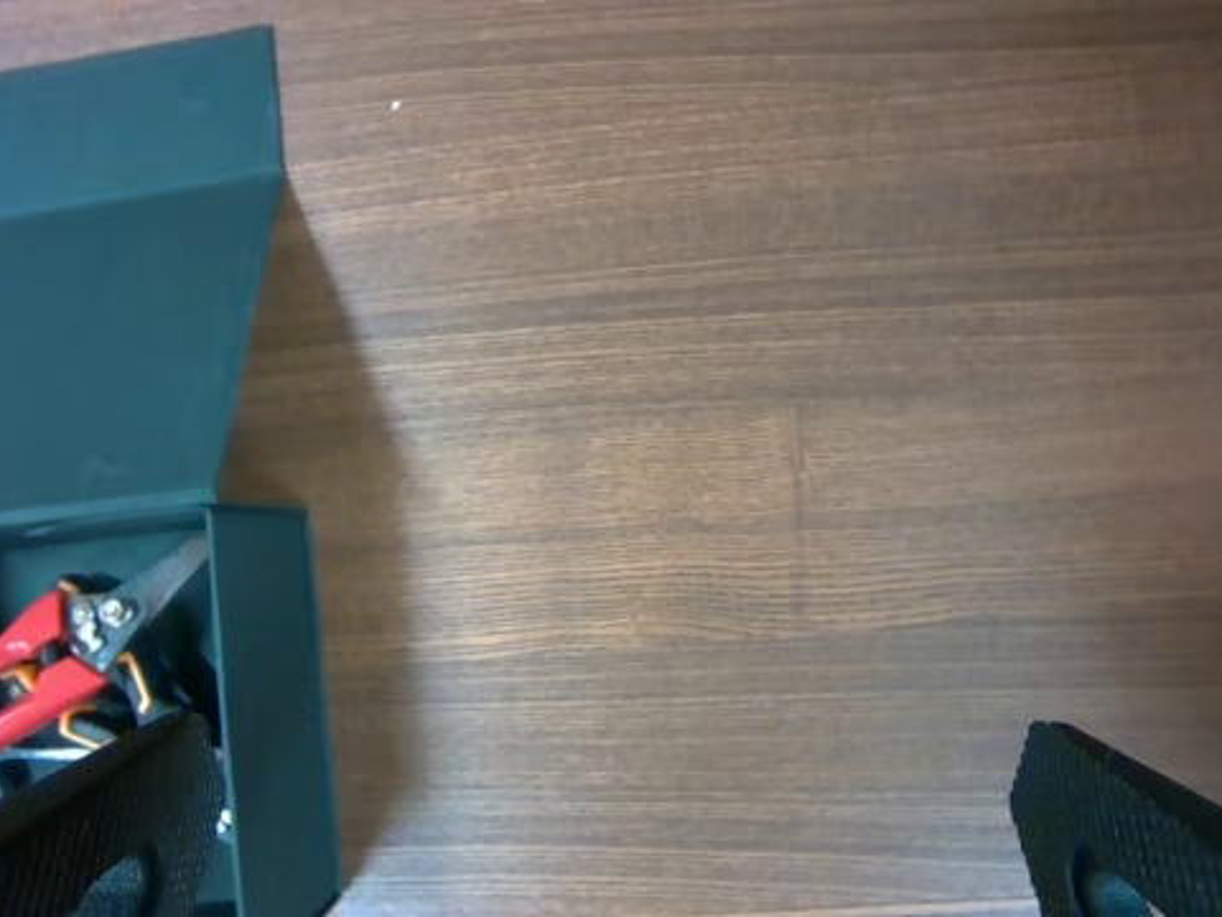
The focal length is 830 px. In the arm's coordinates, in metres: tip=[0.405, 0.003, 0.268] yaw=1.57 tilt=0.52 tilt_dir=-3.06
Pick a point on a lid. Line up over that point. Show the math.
Lid: at (24, 406)
Where the gripper would land: (648, 592)
Gap right in the picture ~ -0.261 m
Gap up in the picture ~ 0.077 m
Picture right, in the arm's axes = (cos(yaw), sin(yaw)) = (cos(1.57), sin(1.57)) = (0.001, 1.000)
Picture up, in the arm's axes = (-sin(yaw), cos(yaw)) = (-1.000, 0.001)
Move = gap right * picture right + gap up * picture up = -0.261 * (0.001, 1.000) + 0.077 * (-1.000, 0.001) = (-0.077, -0.261) m
Goal = tip + move = (0.405, 0.003) + (-0.077, -0.261) = (0.328, -0.258) m
Distance to move = sqrt((-0.077)**2 + (-0.261)**2) = 0.272 m
Lined up to begin with (within 0.02 m)? 0.272 >= 0.02, so no
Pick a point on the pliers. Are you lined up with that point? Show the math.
Pliers: at (75, 627)
Where the gripper would land: (648, 592)
Gap right in the picture ~ -0.249 m
Gap up in the picture ~ -0.017 m
Picture right, in the arm's axes = (cos(yaw), sin(yaw)) = (cos(1.57), sin(1.57)) = (0.001, 1.000)
Picture up, in the arm's axes = (-sin(yaw), cos(yaw)) = (-1.000, 0.001)
Move = gap right * picture right + gap up * picture up = -0.249 * (0.001, 1.000) + (-0.017) * (-1.000, 0.001) = (0.017, -0.249) m
Goal = tip + move = (0.405, 0.003) + (0.017, -0.249) = (0.422, -0.246) m
Distance to move = sqrt(0.017**2 + (-0.249)**2) = 0.250 m
Lined up (within 0.02 m)? 0.250 >= 0.02, so no
